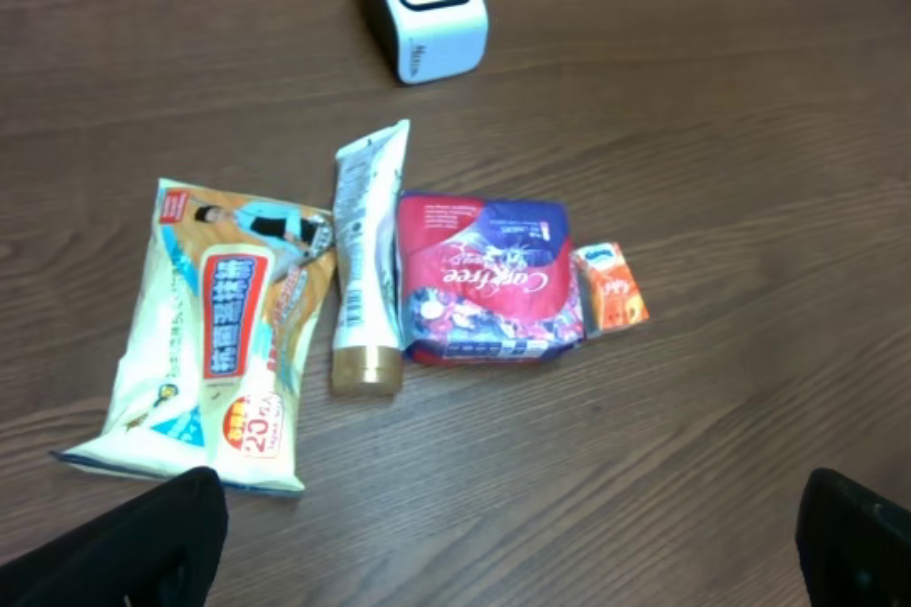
Looking down the gripper's axis, the fingertips are behind the orange-and-white packet @ column 614, row 311 by 0.325 m.
Centering the tool tip on the yellow packet @ column 240, row 260 calls for a sideways translation of 0.174 m left.
The lateral move that lines the hand up with the orange-and-white packet @ column 614, row 311 is 0.090 m right.
